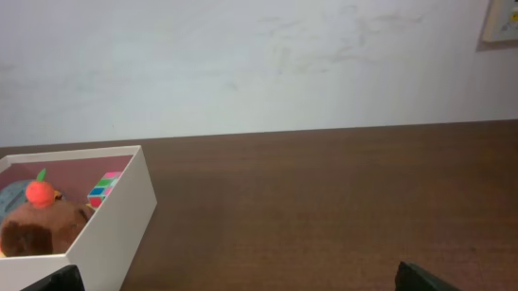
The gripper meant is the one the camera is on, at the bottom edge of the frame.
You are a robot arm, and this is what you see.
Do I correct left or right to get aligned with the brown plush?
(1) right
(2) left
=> (2)
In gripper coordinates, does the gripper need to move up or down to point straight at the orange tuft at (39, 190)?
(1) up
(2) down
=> (2)
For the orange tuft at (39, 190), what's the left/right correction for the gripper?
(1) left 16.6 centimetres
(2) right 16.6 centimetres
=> (1)
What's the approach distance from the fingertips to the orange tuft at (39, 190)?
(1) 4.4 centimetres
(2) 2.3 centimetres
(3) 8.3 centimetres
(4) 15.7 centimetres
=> (4)
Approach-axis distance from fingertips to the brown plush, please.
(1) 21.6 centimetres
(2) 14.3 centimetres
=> (2)
